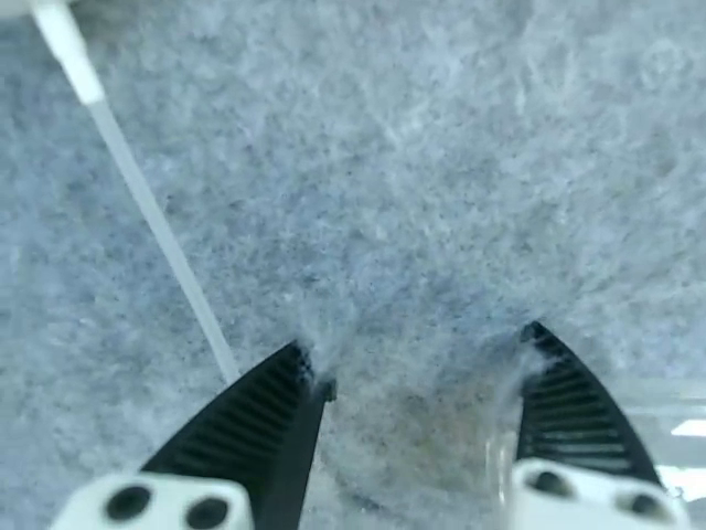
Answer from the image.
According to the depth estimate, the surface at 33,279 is 13 cm from the camera.
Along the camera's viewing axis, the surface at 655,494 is 7 cm out.
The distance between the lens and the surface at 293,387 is 11 cm.
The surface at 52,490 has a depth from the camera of 16 cm.
